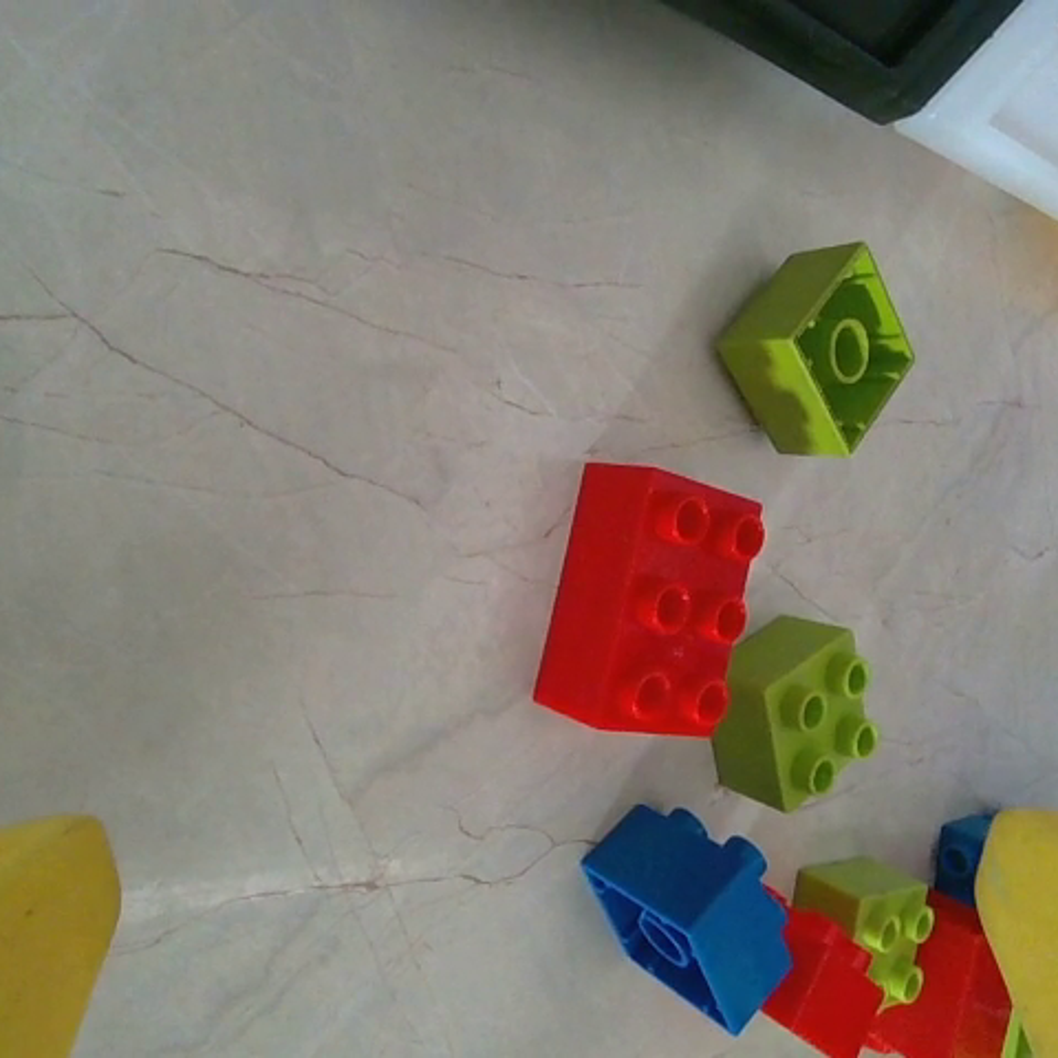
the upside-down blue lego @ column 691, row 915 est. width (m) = 0.04
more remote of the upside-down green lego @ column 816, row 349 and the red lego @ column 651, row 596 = upside-down green lego
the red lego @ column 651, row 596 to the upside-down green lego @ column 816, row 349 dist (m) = 0.07
